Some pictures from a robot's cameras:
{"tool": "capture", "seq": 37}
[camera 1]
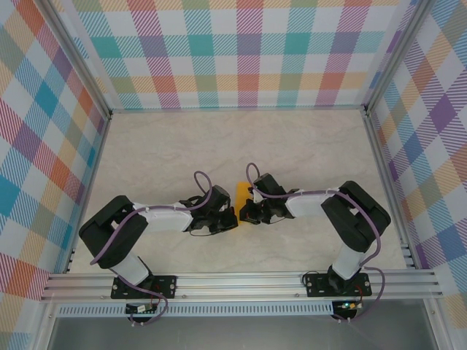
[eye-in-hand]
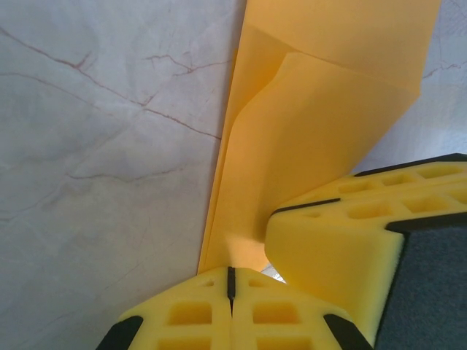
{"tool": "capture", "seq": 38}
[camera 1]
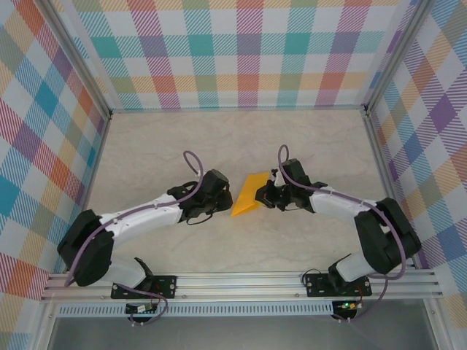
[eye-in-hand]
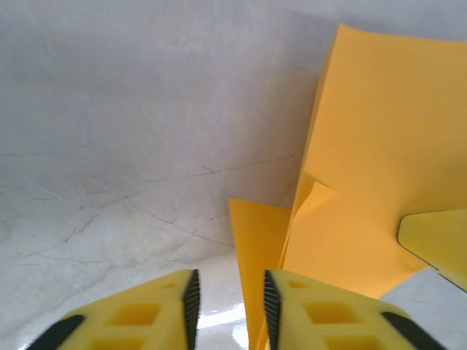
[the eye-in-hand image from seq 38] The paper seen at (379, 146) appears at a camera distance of 162 mm.
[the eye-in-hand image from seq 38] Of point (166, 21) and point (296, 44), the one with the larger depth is point (296, 44).
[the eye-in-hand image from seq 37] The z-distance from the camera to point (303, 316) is 63 mm.
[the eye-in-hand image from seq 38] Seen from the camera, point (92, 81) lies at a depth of 155 mm.
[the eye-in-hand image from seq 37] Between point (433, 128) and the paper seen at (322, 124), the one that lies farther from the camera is point (433, 128).
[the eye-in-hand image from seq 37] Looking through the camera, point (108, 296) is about 72 mm away.
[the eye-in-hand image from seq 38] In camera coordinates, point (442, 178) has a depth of 152 mm.
